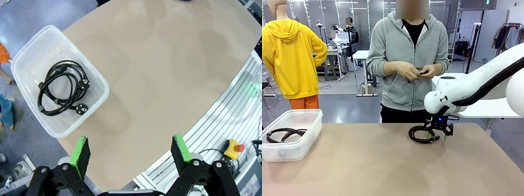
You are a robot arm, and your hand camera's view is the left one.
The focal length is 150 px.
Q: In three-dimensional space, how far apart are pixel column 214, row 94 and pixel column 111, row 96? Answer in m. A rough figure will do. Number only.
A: 0.38
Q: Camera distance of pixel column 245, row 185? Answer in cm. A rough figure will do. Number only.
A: 52
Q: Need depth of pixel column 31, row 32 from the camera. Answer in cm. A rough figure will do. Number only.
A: 149
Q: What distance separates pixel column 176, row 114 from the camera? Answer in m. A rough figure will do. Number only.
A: 0.48
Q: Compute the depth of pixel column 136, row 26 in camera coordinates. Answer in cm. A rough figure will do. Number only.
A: 52
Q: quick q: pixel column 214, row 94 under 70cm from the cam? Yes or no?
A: yes
